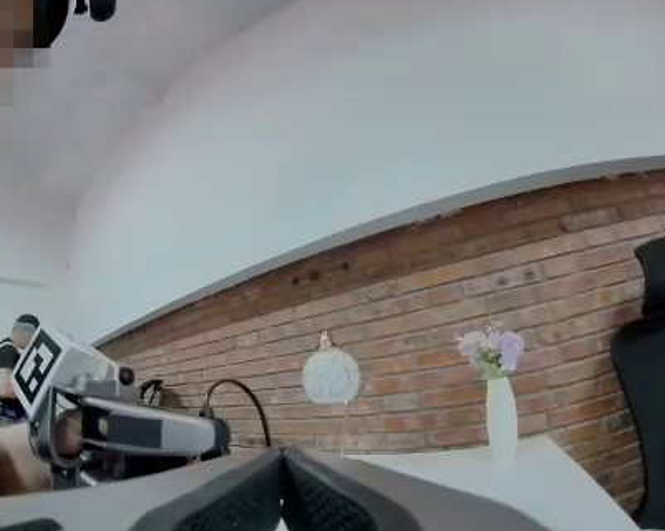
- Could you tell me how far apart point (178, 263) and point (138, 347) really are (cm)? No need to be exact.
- 75 cm
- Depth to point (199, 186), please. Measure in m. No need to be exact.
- 1.06 m
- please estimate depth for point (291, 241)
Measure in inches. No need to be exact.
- 32 in
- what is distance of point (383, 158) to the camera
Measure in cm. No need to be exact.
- 77 cm
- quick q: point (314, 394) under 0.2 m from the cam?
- nope
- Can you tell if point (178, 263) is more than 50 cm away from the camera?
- yep
